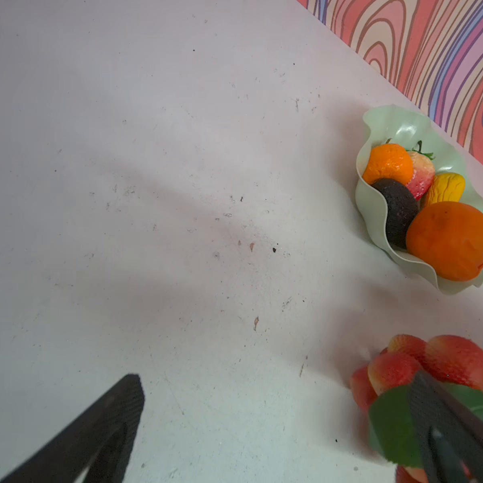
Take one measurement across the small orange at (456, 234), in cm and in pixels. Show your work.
Actual span ≈ 6.9 cm
Opposite edges: (432, 266), (477, 209)
Span in the image = √((477 − 432)² + (266 − 209)²) = 73 px
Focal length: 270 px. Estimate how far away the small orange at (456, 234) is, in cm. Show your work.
Distance from the camera = focal length × actual span ÷ span in the image = 270 × 6.9 ÷ 73 = 25.5 cm
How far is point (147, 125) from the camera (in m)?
0.241
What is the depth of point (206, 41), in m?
0.310
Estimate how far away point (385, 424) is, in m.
0.187
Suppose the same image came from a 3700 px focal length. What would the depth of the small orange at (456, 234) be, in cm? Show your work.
Distance from the camera = focal length × actual span ÷ span in the image = 3700 × 6.9 ÷ 73 = 349.7 cm
